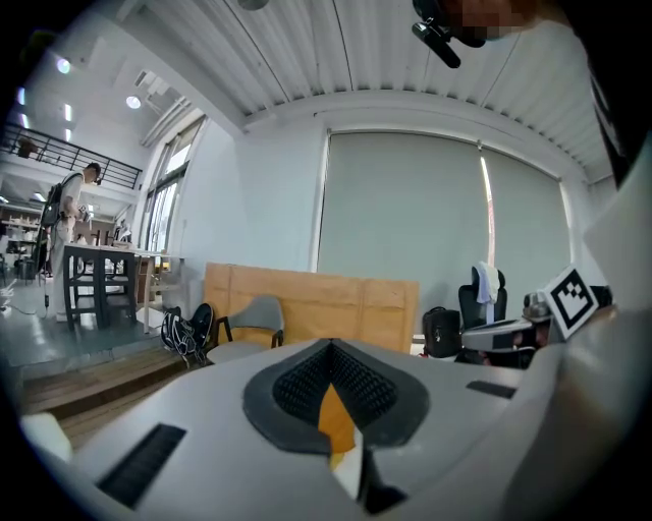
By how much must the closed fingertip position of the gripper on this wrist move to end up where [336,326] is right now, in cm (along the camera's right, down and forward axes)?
(6.0, 44.1, 99.3)

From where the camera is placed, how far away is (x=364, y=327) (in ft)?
3.474

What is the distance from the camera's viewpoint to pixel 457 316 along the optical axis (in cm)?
104.7

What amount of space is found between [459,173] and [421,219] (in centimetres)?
72.9

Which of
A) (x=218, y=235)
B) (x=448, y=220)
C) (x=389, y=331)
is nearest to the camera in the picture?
(x=389, y=331)

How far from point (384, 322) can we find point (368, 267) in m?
0.484

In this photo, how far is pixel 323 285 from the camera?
1.145 metres

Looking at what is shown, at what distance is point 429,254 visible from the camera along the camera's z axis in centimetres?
120.4

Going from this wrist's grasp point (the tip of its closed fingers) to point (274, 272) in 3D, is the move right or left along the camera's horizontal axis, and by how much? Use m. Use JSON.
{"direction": "left", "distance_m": 0.451}

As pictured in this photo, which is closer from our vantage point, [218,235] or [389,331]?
[389,331]

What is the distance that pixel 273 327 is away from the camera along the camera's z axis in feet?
3.646

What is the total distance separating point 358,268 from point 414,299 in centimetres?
52.8

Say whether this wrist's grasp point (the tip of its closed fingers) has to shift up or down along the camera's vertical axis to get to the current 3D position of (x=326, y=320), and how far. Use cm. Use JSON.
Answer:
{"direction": "down", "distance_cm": 39.9}

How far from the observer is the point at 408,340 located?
97.4cm

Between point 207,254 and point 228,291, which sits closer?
point 228,291

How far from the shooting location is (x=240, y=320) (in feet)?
3.547

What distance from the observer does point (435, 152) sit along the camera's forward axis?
1.203 m

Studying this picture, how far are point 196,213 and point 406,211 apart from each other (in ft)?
8.224

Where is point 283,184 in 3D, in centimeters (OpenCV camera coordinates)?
(-41.3, -71.8, 132.8)

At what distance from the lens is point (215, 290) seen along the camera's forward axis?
134.4cm

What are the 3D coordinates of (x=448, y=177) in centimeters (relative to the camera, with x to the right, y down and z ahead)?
(119.6, -82.5, 117.4)

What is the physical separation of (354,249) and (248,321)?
42.40 inches

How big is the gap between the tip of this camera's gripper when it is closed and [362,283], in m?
1.016

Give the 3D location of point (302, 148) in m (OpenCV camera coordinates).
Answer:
(-0.254, -1.122, 1.312)

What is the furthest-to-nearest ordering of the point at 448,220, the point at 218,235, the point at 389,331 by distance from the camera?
1. the point at 218,235
2. the point at 448,220
3. the point at 389,331

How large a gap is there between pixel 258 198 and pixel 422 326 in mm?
1958

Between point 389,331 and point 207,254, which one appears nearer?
point 389,331
